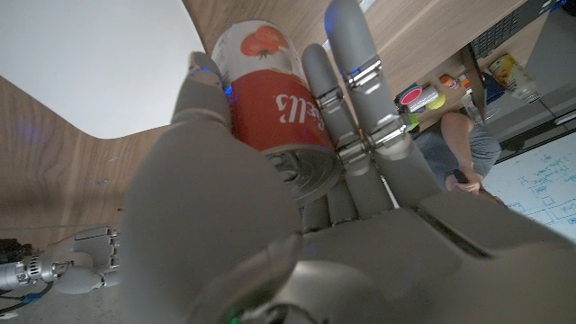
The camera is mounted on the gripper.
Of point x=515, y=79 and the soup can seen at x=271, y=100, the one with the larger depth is point x=515, y=79.
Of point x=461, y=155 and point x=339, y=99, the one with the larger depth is point x=461, y=155.
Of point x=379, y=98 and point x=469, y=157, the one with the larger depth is point x=469, y=157.
